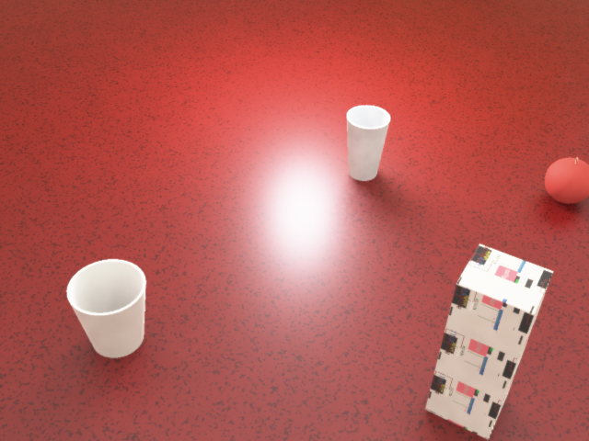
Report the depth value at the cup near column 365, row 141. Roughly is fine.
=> 43 inches
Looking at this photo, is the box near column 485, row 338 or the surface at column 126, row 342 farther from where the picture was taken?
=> the surface at column 126, row 342
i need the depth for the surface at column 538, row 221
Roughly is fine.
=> 42 inches
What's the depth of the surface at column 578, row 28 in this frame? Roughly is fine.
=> 63 inches
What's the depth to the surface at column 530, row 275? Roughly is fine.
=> 27 inches
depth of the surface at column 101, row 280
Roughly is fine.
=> 34 inches
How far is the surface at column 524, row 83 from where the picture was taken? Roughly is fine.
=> 55 inches
